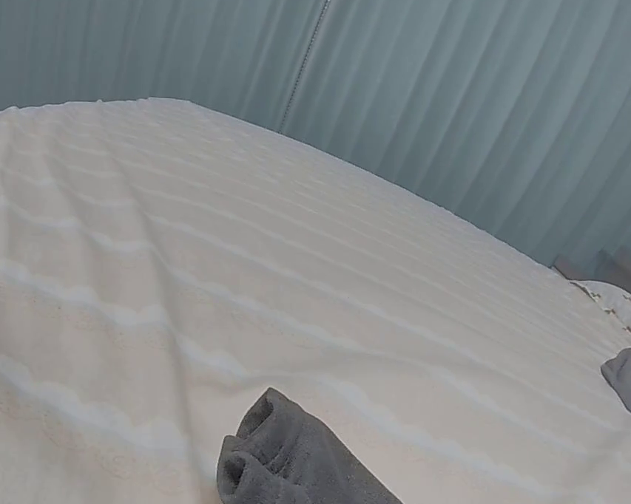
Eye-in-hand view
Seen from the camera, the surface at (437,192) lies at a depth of 161 cm.
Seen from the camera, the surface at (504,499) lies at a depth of 21 cm.
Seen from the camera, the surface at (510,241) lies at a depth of 166 cm.
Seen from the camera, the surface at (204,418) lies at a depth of 17 cm.
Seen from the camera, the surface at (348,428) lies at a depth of 21 cm.
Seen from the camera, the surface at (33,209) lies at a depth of 29 cm.
